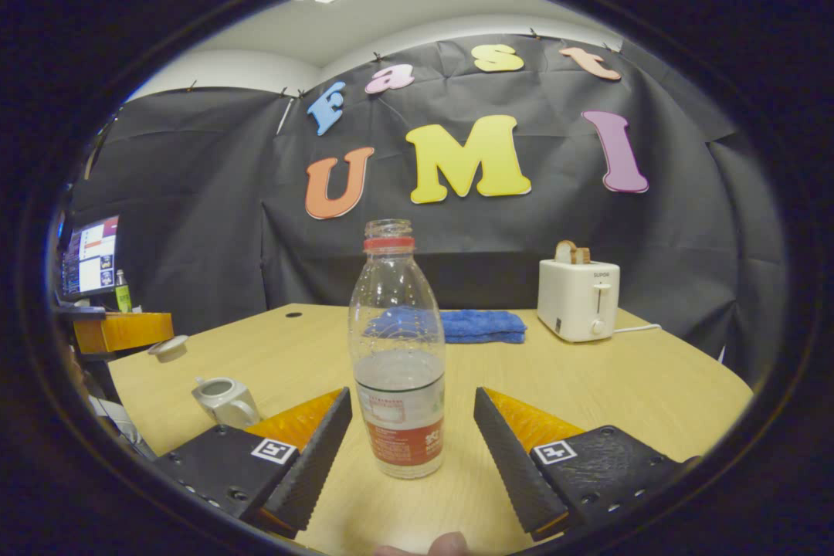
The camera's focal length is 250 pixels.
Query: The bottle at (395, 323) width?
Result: 0.058 meters
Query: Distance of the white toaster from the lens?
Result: 0.386 meters
